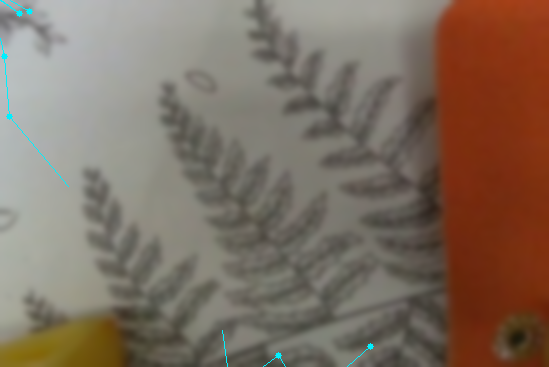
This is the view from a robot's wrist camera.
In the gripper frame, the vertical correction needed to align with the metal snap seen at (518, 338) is 2 mm up.
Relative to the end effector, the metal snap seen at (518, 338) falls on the right.
